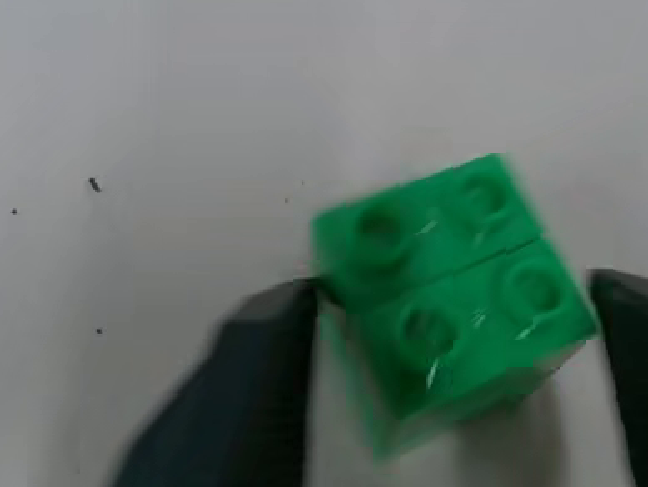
(1) Checking: how far is the green cube seen at (455,302) from my camera right now? (in mm) Format: JSON
Solution: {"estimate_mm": 94}
(2) Roughly how much farther back than point (40,461) is point (322,97)? (in mm) Format: JSON
Solution: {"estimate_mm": 36}
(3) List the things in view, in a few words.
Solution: Green studded block, dark gripper fingers, pale surface, dark specks
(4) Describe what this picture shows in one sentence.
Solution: A green toy block with round hollow studs on top sits between two dark gripper fingers above a pale surface with a few dark specks.
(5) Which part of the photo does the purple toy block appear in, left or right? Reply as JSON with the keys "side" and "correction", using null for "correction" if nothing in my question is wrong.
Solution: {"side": "right", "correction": "The toy block is green, not purple."}
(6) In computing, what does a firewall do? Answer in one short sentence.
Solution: It filters network traffic to block unwanted connections.
